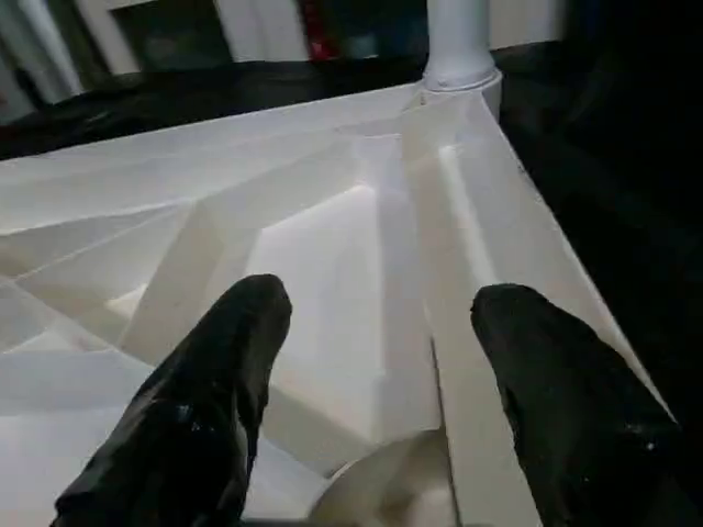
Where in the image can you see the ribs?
(221, 236)

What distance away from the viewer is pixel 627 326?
0.18 m
